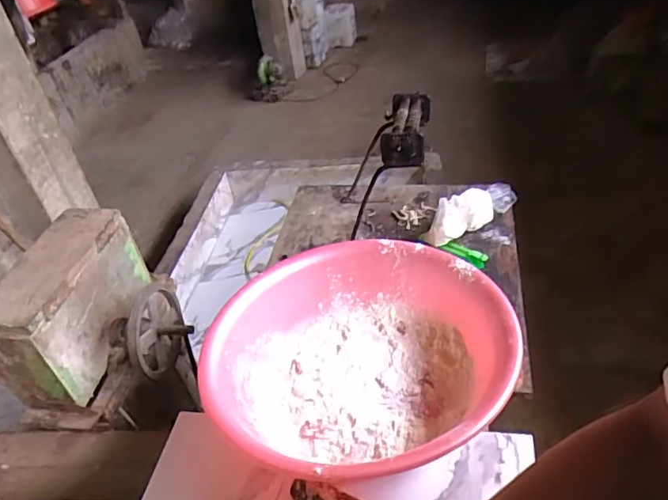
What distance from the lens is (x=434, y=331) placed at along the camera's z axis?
2.760 ft

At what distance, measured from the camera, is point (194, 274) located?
226.7 centimetres

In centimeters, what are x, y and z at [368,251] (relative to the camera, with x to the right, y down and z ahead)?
(5.7, 0.2, 88.5)

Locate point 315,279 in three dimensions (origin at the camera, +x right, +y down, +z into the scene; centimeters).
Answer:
(-3.0, 4.9, 89.0)

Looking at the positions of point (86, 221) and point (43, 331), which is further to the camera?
point (86, 221)

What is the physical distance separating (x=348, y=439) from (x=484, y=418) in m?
0.21

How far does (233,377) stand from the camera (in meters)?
0.75

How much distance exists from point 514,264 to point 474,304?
8.44 inches

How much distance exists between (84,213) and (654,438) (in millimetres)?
1100

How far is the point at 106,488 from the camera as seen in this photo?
1040 mm

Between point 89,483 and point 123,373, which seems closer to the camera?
point 89,483

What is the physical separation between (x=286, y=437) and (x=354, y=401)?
10.5 centimetres

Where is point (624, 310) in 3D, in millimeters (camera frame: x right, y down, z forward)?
(1062, 222, 1949)

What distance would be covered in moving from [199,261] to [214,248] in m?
0.12

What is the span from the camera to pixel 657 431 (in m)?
0.39

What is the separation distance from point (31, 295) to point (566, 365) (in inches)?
62.96

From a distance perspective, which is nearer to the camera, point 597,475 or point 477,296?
point 597,475

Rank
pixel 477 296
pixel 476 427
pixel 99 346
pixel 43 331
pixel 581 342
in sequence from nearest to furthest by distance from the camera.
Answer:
pixel 476 427
pixel 477 296
pixel 43 331
pixel 99 346
pixel 581 342

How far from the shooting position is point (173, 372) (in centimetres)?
127.2

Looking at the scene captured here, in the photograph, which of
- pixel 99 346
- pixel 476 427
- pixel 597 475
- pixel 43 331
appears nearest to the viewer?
pixel 597 475

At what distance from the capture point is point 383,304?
897mm

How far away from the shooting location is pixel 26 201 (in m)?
1.80

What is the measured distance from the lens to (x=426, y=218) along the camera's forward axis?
108.6cm
